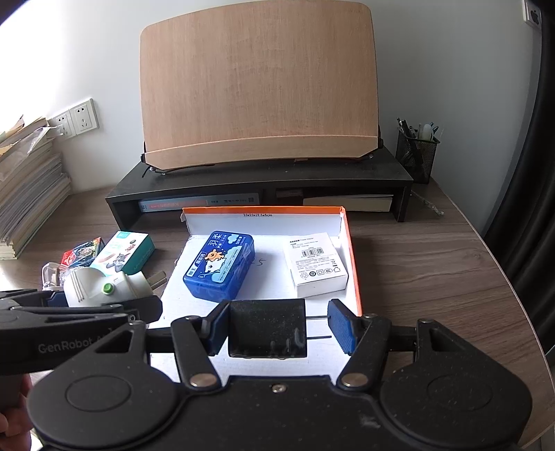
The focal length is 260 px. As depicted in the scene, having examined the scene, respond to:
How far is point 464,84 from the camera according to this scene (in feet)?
1.262

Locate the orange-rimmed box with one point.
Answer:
(352,249)

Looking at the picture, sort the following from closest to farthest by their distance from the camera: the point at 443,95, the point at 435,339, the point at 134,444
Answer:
the point at 134,444 → the point at 435,339 → the point at 443,95

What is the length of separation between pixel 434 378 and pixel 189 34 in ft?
1.568

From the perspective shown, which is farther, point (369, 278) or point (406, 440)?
point (369, 278)

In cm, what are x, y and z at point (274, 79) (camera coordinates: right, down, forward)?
(-0.6, -24.4, 33.3)

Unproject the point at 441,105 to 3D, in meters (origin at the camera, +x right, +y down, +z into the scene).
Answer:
(0.358, -0.305, 0.429)

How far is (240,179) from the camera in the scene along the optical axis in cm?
35.3

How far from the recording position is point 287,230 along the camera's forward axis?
14.01 inches

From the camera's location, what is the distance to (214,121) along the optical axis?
1.195 ft

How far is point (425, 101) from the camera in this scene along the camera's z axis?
43.0 centimetres

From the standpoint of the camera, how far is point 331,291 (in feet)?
0.925

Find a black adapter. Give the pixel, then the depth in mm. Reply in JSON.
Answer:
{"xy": [267, 330], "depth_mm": 123}

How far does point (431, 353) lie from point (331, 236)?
0.965 ft

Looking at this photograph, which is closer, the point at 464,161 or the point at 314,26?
the point at 314,26

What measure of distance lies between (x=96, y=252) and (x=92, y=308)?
1.031 feet

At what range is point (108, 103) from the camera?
44.1cm

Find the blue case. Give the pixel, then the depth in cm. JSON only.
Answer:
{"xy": [219, 265], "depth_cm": 28.4}

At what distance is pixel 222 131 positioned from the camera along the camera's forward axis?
1.216 feet

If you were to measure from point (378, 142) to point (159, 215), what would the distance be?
1.291ft
